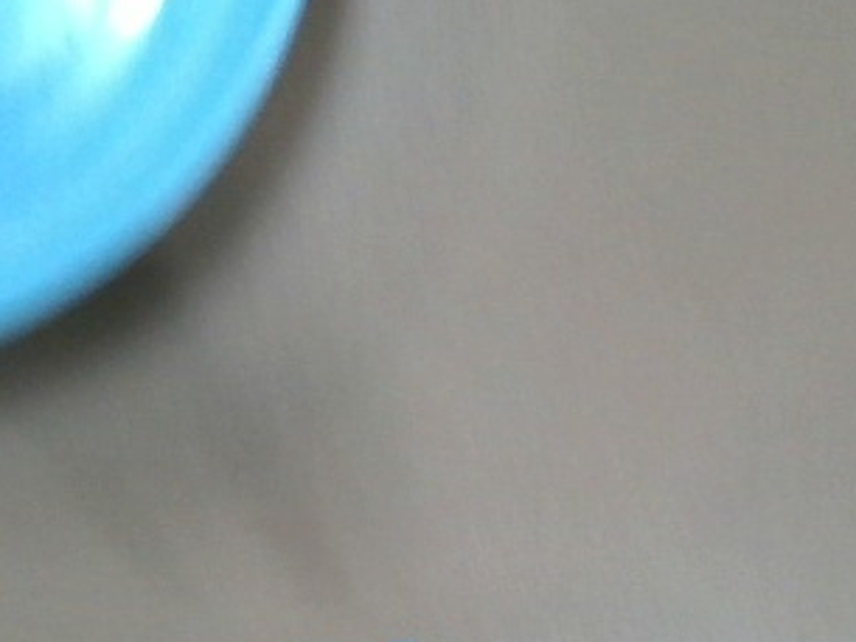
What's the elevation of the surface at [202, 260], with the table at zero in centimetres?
0.0
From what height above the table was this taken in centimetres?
22.2
